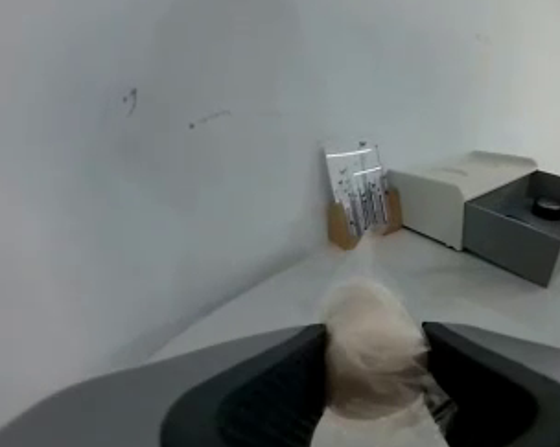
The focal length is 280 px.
Operator: Report the depth value at the pale fluffy puff at (x=373, y=355). Round it.
Robot: 8 cm
Operator: Report the depth value at the spot at (x=205, y=324). Round it.
Robot: 29 cm
Operator: Report the depth value at the spot at (x=382, y=0). Round it.
Robot: 30 cm
Operator: Report the depth value at the spot at (x=196, y=229). Round it.
Robot: 33 cm
Operator: Report the depth value at the spot at (x=347, y=107). Round it.
Robot: 34 cm
Operator: Report the depth value at the spot at (x=551, y=21). Round it.
Robot: 43 cm
Operator: distance from the spot at (x=551, y=21) to the pale fluffy puff at (x=373, y=355)? Round it.
Robot: 104 cm
Operator: how far the spot at (x=196, y=229) from the spot at (x=400, y=328)
Round it.
Robot: 27 cm
